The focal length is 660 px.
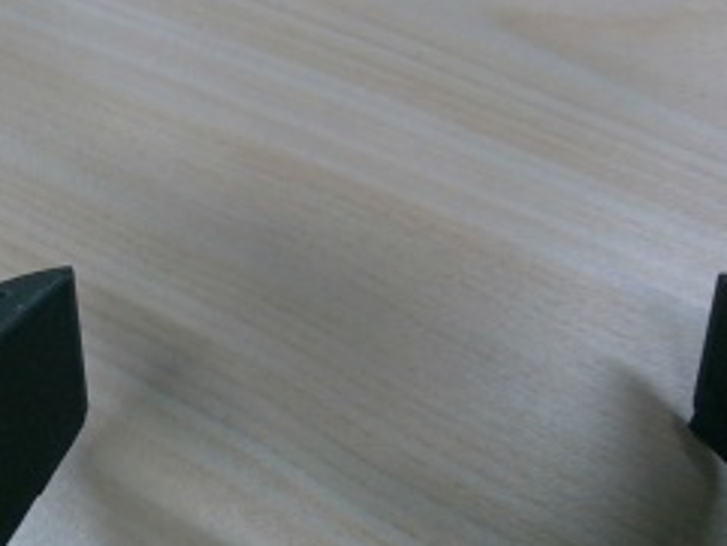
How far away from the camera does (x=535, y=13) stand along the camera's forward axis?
0.467ft

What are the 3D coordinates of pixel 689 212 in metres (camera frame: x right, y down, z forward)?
(0.058, -0.011, 0.120)

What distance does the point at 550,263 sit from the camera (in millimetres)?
115

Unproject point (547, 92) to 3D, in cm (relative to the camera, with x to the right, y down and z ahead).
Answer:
(3.7, -3.6, 13.3)

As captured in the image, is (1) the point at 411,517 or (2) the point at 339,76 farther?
(2) the point at 339,76

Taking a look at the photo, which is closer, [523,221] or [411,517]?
[411,517]

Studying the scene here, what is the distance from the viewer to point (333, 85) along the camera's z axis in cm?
13.2

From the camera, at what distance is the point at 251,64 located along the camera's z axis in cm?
13.5

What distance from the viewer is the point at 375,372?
0.347 feet

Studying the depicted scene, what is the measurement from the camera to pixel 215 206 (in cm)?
11.9

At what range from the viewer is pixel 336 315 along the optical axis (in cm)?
11.0

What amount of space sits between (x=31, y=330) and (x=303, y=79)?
82 millimetres

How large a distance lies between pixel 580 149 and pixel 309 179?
0.05 meters

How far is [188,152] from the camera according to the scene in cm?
12.4

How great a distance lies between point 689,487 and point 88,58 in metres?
0.14

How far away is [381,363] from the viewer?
10.6 centimetres

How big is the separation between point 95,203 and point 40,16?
54 millimetres

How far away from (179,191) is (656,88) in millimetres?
97

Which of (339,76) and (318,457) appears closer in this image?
(318,457)

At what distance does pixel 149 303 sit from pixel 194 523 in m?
0.04

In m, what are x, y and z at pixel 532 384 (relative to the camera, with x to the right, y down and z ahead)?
(0.026, 0.017, 0.105)
